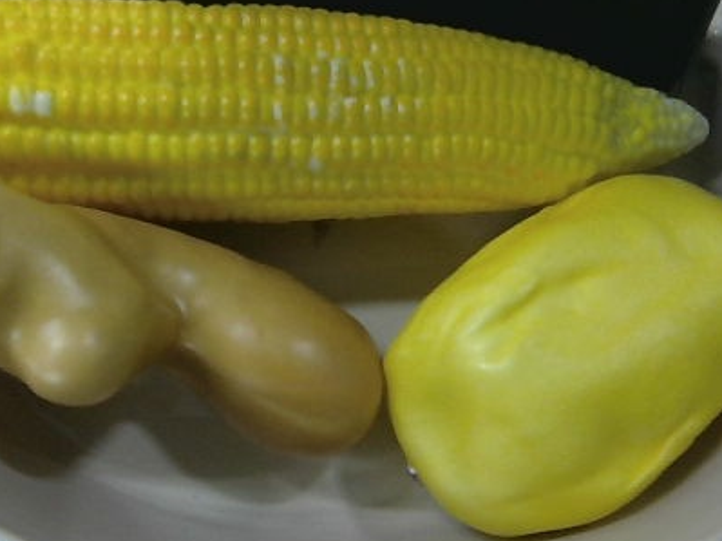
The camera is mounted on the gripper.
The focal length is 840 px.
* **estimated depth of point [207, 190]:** 17 cm
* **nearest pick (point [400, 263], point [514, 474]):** point [514, 474]
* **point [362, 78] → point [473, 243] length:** 6 cm
